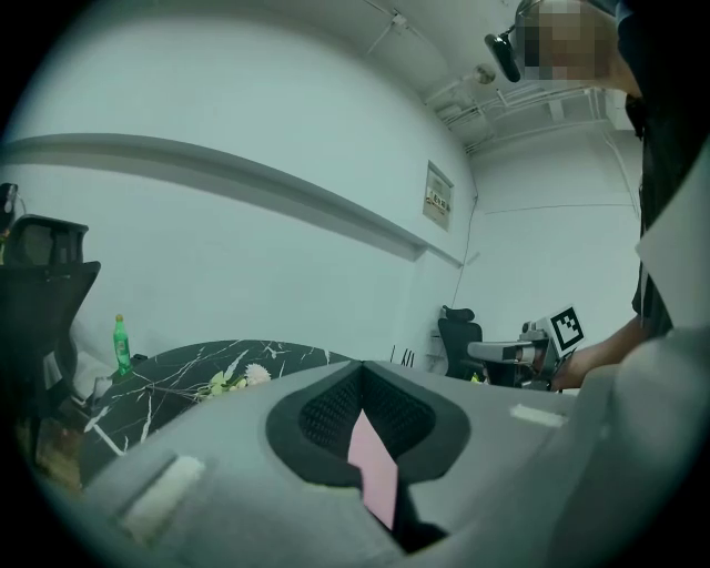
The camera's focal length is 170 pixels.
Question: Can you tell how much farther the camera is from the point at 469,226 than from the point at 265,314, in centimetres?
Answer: 84.4 cm

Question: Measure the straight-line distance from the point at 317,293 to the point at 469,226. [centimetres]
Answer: 180.8 cm

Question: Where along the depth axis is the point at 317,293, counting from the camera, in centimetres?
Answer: 99.1 cm

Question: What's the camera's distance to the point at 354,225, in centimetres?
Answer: 108.6 cm

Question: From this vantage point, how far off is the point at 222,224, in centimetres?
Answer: 68.1 cm

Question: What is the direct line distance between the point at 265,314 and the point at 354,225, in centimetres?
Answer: 76.9 cm

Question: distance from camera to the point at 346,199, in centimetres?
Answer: 87.6 cm

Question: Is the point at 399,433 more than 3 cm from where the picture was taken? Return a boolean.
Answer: true

